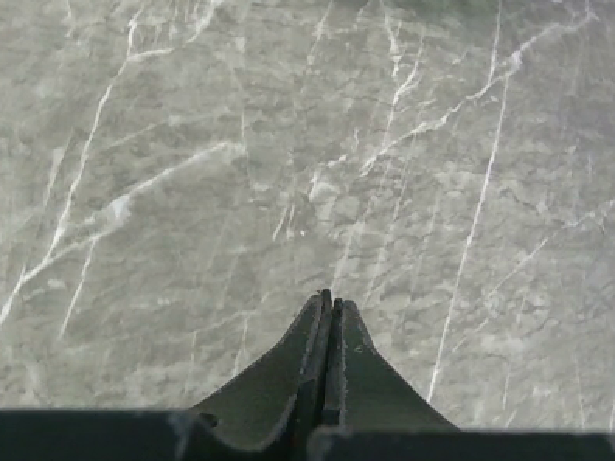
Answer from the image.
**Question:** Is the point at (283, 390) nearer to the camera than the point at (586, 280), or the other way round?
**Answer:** the point at (283, 390)

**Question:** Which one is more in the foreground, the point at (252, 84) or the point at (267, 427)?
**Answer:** the point at (267, 427)

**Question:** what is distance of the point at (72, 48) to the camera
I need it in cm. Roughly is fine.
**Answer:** ~37 cm

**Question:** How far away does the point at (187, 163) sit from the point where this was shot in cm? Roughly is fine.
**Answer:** ~39 cm

